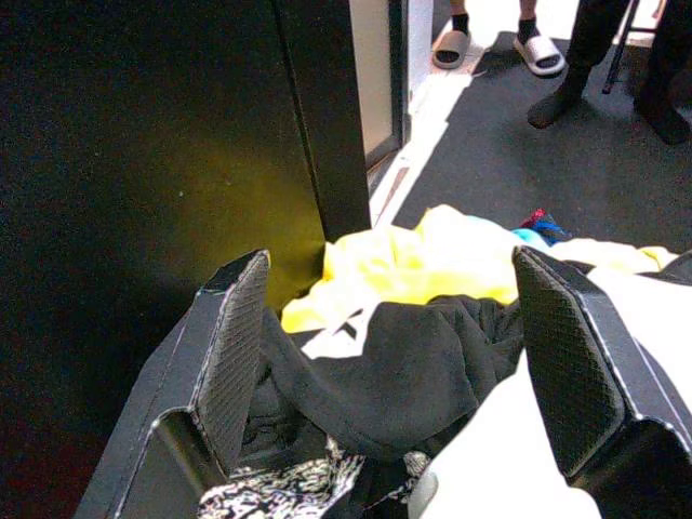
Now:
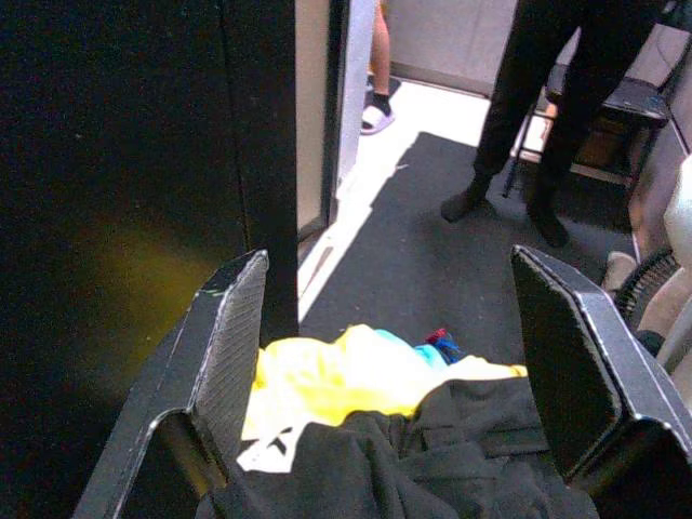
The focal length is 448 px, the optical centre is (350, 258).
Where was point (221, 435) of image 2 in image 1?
on the gripper
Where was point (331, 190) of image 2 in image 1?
[402, 104]
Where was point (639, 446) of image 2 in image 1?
on the gripper
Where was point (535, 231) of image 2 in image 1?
[646, 129]
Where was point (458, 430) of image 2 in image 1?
hidden
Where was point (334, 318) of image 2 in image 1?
hidden
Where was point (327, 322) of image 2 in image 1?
hidden
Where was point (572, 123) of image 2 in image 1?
out of view
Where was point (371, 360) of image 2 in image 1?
[455, 241]
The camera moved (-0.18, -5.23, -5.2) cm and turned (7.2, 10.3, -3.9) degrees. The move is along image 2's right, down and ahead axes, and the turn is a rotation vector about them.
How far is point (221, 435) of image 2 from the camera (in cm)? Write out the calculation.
In image 1: it moves with the camera, so can't triangulate
Estimated depth ≈ 7.5 cm
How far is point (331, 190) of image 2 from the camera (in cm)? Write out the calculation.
In image 1: (402, 104)
Lens distortion: small
With the camera's turn undone = (402, 104) rotated by (-7.2, -10.3, 3.9) degrees = (329, 166)
Disparity in y = 166 - 190 = -24 px
Pixels from centre = 166 - 258 = -92 px
Depth = (focal length * move down - pixels from centre * move ahead) / disparity = (448 * (-5.23) - (-92) * (-5.2)) / (-24) = (-2343.04 - 478.4) / (-24) = -2821.44 / (-24) = 117.6 cm
